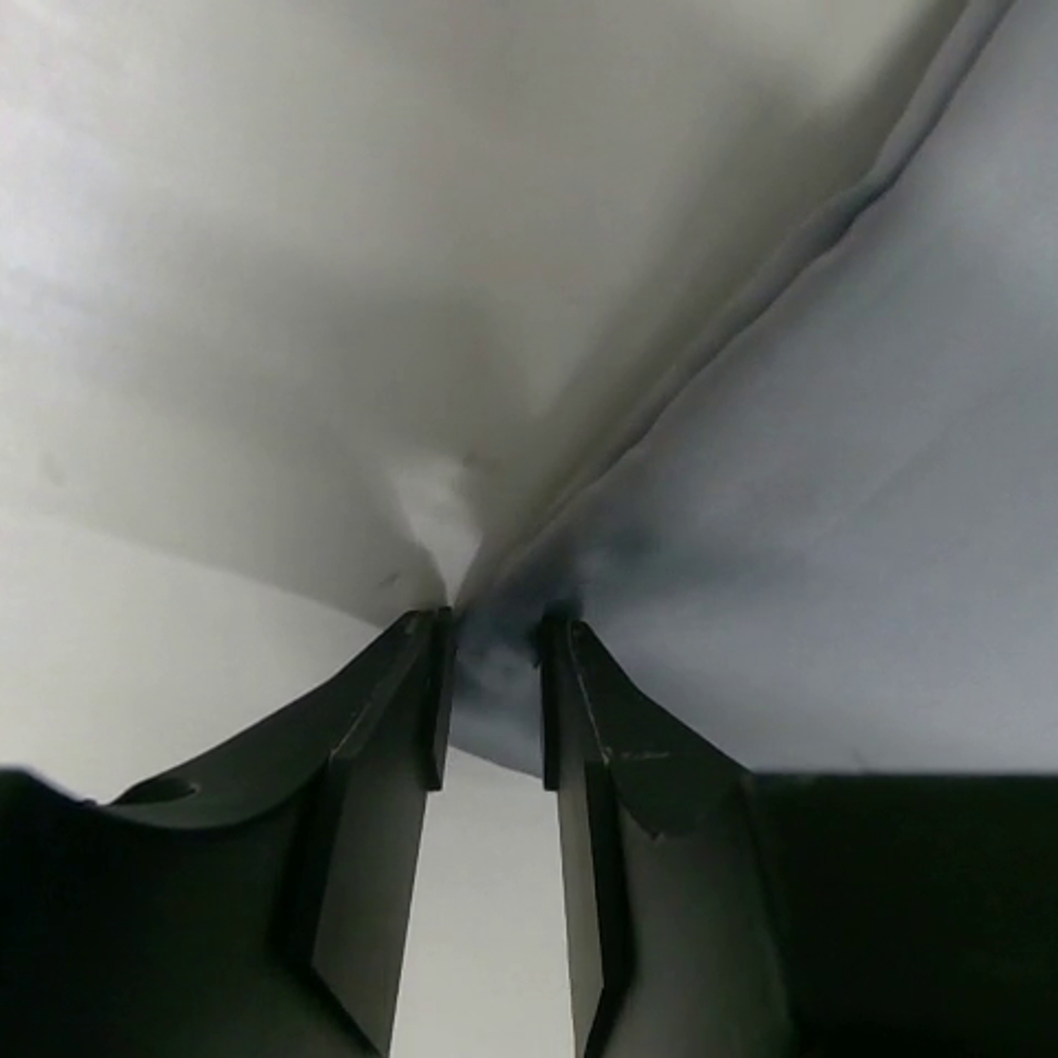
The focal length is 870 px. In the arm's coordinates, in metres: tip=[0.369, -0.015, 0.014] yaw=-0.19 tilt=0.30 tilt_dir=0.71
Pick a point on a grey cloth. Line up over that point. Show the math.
Grey cloth: pixel (918, 534)
Spot straight below the gripper: (489, 633)
Error right in the image: about 0.073 m
Error up in the image: about 0.016 m
Image right, in the arm's axes = (cos(yaw), sin(yaw)) = (cos(-0.19), sin(-0.19)) = (0.982, -0.189)
Image up, in the arm's axes = (-sin(yaw), cos(yaw)) = (0.189, 0.982)
Move = error right * image right + error up * image up = 0.073 * (0.982, -0.189) + 0.016 * (0.189, 0.982) = (0.075, 0.002) m
Goal = tip + move = (0.369, -0.015) + (0.075, 0.002) = (0.444, -0.013) m
Length of the move = sqrt(0.075^2 + 0.002^2) = 0.075 m
Lined up before the move (within 0.02 m)? 0.075 >= 0.02, so no
